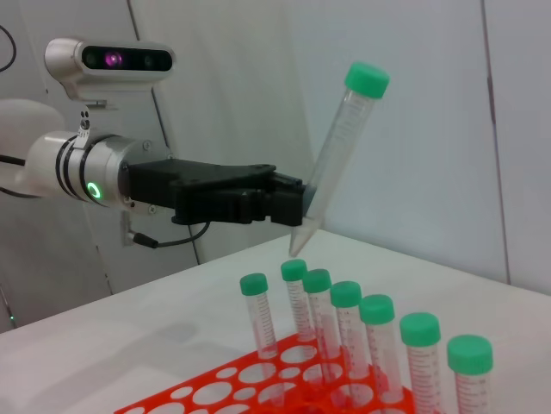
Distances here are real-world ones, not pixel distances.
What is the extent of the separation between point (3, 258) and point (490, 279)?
5.940 ft

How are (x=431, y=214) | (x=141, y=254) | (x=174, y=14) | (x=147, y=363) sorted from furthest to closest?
(x=141, y=254), (x=174, y=14), (x=431, y=214), (x=147, y=363)

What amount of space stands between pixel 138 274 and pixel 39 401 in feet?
5.202

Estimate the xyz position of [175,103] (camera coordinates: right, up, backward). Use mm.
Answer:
(-372, 366, -1829)

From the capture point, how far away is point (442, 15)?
0.583 metres

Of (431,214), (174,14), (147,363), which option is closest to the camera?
(147,363)

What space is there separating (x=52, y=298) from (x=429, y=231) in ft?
5.635

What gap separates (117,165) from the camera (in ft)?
1.313

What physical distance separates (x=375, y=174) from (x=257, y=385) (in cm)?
44.3

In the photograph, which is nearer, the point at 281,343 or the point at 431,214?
the point at 281,343

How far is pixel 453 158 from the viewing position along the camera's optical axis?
0.624 metres

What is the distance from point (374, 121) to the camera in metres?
0.732

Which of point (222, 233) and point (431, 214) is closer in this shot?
point (431, 214)

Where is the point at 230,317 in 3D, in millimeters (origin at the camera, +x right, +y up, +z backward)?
(-64, -138, -657)

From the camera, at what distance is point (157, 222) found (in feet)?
6.903

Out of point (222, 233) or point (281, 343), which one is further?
point (222, 233)

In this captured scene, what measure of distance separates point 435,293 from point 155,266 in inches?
65.15

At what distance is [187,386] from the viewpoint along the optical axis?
16.03 inches

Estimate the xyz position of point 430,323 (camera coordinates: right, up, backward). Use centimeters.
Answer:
(8.3, -6.4, -29.3)

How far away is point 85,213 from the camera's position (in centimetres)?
201.0

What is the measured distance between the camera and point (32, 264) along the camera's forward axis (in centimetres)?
195.8

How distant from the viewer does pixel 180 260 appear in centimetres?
214.6

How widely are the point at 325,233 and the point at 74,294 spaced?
1437 millimetres
